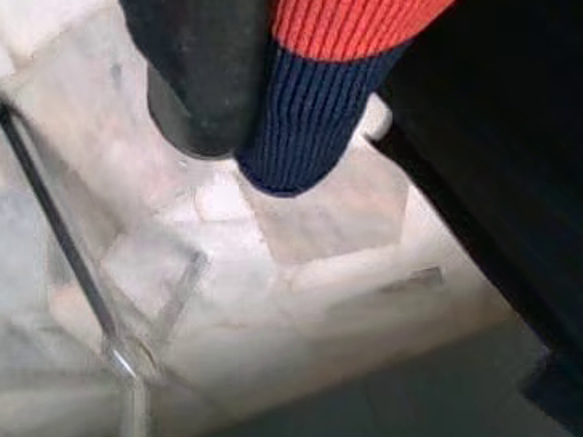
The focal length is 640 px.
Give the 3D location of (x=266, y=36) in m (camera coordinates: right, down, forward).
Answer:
(-0.003, -0.019, 0.065)

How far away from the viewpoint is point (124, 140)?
0.918m

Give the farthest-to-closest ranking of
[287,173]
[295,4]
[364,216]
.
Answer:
[364,216], [287,173], [295,4]

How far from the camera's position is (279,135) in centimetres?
8.0

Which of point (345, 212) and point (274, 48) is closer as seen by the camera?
point (274, 48)

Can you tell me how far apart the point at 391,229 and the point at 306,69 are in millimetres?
1151

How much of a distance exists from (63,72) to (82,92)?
0.123 feet

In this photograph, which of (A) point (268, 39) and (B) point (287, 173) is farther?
(B) point (287, 173)

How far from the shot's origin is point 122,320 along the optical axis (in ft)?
2.492

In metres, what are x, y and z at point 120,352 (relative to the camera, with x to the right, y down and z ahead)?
(-0.193, 0.152, 0.716)

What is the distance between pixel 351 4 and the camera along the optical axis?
0.063 meters

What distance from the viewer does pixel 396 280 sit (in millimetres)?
1308

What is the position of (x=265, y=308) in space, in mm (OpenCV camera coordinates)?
(-53, 174, 1262)

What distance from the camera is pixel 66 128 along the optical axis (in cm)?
88.1

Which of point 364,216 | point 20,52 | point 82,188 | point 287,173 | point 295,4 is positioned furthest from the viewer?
point 364,216

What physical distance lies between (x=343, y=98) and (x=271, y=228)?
1050mm

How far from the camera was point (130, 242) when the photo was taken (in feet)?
3.461

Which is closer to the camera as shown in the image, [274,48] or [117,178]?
[274,48]

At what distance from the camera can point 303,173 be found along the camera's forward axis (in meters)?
0.091

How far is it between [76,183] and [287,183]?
2.995 ft

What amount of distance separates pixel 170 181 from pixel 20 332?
42.9 centimetres

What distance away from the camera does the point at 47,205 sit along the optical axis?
2.574 feet

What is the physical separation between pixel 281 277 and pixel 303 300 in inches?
3.56
